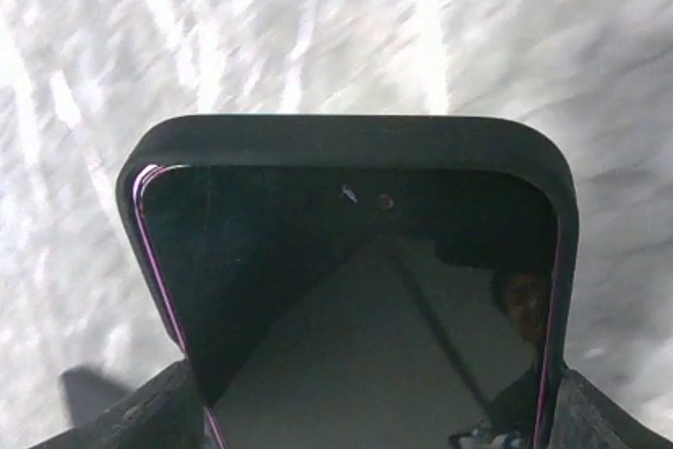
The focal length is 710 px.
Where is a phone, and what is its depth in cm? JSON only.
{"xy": [354, 240], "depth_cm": 11.7}
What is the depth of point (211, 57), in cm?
25.4
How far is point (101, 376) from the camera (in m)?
0.390
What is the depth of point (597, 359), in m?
0.194
